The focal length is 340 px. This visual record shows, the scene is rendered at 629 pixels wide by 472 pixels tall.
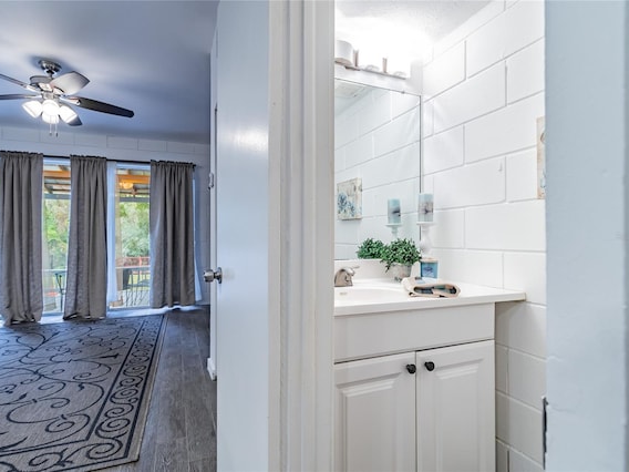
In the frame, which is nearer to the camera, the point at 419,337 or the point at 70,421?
the point at 419,337

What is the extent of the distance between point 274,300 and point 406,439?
751mm

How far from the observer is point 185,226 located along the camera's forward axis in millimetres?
4536

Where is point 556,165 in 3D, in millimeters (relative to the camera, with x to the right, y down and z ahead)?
(185, -54, 265)

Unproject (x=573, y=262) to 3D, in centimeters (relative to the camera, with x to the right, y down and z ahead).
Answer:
(19, 2, 26)

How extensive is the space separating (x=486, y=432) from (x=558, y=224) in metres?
1.30

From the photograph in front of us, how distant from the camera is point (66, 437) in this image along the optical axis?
1.66m

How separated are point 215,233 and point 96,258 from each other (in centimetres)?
282

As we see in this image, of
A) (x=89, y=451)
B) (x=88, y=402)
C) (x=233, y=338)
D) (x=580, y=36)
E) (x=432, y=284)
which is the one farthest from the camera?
(x=88, y=402)

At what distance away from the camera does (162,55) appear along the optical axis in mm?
2470

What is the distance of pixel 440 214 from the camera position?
1812 mm

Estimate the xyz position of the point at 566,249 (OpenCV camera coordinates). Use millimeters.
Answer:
(188, 10, 259)

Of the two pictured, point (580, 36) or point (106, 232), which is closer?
point (580, 36)

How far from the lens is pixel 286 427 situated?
2.26ft

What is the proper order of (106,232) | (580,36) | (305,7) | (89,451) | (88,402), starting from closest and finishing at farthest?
1. (580,36)
2. (305,7)
3. (89,451)
4. (88,402)
5. (106,232)

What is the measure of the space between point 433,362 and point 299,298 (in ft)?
2.20

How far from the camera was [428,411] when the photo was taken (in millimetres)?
1126

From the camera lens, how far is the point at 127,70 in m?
2.67

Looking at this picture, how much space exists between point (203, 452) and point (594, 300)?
182 cm

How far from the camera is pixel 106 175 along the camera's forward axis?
168 inches

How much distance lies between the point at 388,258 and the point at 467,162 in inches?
23.9

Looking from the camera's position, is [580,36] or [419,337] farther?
[419,337]

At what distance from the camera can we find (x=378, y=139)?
193cm
